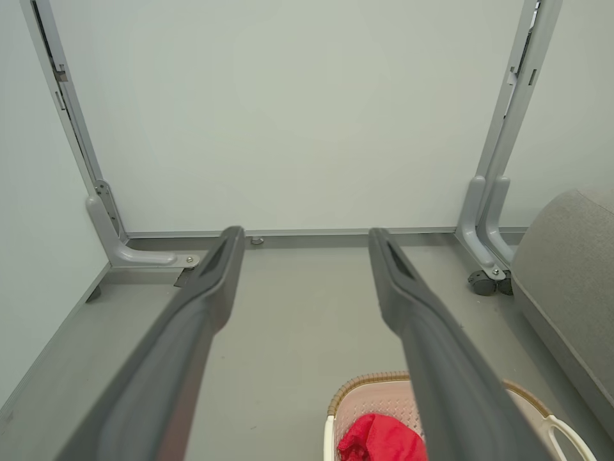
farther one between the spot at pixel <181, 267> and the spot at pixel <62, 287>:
spot at pixel <181, 267>
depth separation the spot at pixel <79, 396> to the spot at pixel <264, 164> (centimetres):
20.4
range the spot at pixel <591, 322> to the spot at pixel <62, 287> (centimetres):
92.8
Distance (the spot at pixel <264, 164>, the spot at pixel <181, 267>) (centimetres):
32.4
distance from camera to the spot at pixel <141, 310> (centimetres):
73.6
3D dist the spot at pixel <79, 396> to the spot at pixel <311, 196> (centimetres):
65.0
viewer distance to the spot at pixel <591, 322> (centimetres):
49.4
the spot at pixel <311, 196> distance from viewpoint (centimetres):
82.7
